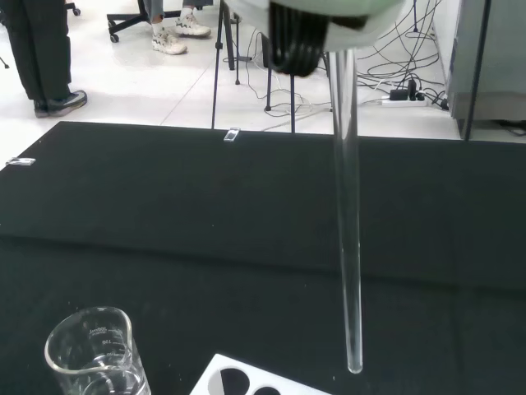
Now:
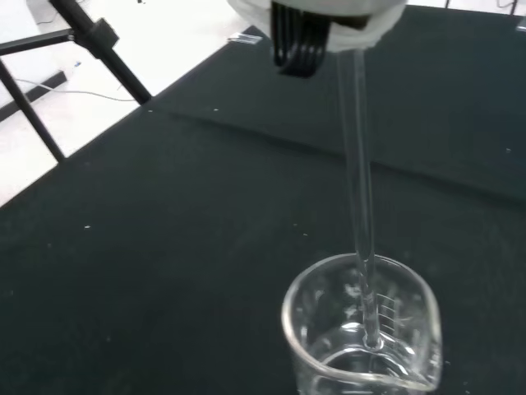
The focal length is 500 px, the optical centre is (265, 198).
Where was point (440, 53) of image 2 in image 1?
[174, 161]
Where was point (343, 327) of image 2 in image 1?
[94, 358]
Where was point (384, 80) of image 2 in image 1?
[134, 185]
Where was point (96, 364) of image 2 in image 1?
out of view
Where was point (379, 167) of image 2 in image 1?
[130, 250]
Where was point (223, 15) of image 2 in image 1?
[9, 118]
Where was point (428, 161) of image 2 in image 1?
[163, 241]
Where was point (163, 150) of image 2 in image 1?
out of view
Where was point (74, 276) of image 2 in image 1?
out of view
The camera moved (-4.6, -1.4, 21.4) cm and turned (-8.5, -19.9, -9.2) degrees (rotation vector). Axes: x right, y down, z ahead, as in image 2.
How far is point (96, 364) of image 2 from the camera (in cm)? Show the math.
Match in image 1: out of view, so can't triangulate
Depth: about 33.8 cm
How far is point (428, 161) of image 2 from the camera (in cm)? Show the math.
Match in image 1: (163, 241)
Lens distortion: small
Without the rotation = (163, 241) rotated by (8.5, 19.9, 9.2) degrees = (339, 163)
Parallax in x = 339 - 428 = -89 px
Pixels from centre = 339 - 265 = 74 px
Depth = (focal length * move right - pixels from centre * move ahead) / parallax = (500 * (-4.6) - 74 * 21.4) / (-89) = (-2300 - 1583.6) / (-89) = -3883.6 / (-89) = 43.6 cm
